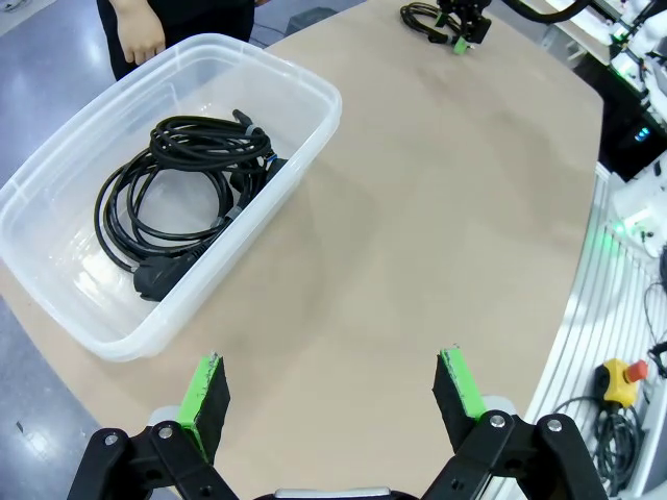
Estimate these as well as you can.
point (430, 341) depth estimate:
393 mm
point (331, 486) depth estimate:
309 mm
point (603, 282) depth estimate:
689 mm
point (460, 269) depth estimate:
439 mm
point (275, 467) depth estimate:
308 mm
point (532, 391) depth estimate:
389 mm
